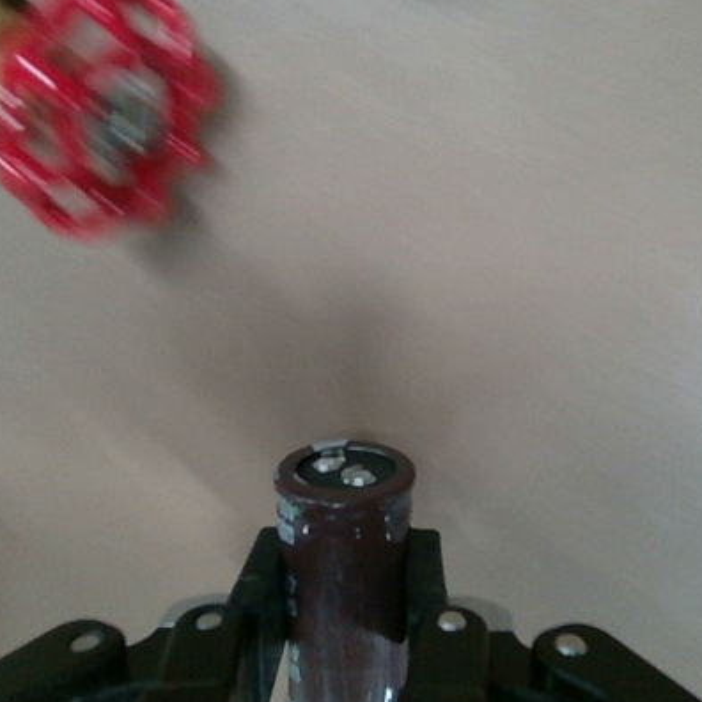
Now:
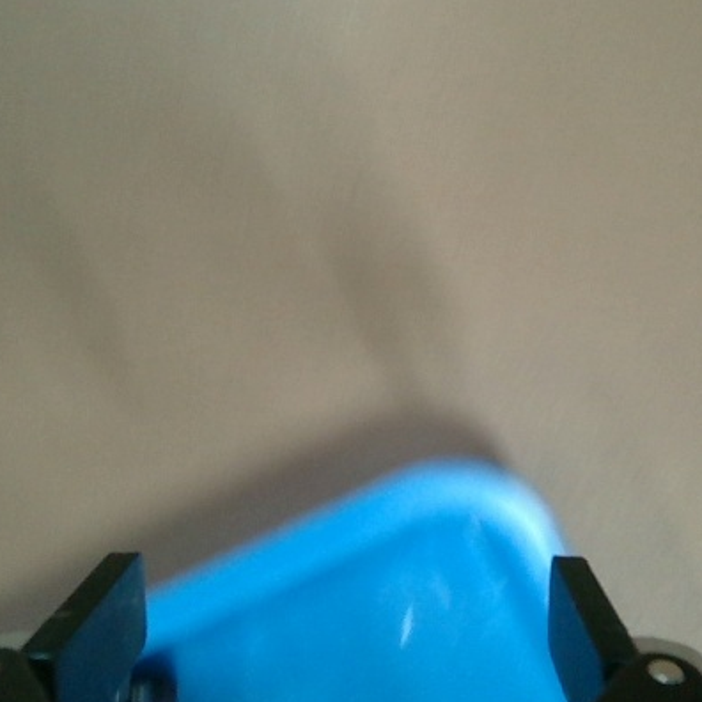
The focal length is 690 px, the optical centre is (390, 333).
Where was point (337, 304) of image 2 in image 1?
out of view
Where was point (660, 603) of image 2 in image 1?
out of view
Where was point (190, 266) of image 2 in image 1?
out of view
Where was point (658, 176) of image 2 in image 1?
out of view
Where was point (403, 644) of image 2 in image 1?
out of view
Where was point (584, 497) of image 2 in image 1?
out of view
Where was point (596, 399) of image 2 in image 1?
out of view
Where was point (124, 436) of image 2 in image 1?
out of view
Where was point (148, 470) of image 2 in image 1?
out of view
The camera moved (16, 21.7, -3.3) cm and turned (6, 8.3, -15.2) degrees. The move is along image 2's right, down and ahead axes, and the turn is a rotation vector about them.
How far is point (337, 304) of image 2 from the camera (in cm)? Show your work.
In image 1: out of view, so can't triangulate
Depth ~ 23.0 cm
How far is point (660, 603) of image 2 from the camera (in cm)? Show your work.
In image 1: out of view, so can't triangulate
Depth ~ 24.7 cm
